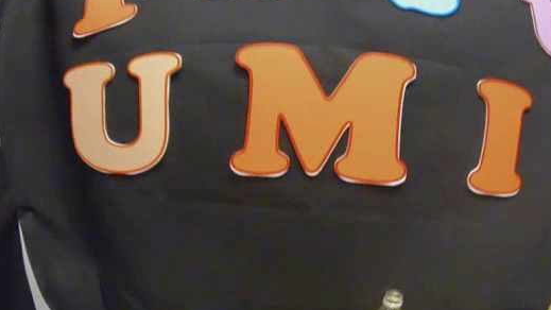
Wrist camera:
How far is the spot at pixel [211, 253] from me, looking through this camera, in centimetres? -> roughly 67.5 centimetres
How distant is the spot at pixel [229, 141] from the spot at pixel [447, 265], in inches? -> roughly 22.1 inches
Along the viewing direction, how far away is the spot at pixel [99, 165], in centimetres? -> roughly 67.9 centimetres
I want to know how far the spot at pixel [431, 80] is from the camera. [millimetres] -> roughly 627 millimetres
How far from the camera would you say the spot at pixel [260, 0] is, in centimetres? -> roughly 62.6 centimetres
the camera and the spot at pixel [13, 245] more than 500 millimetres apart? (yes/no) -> yes
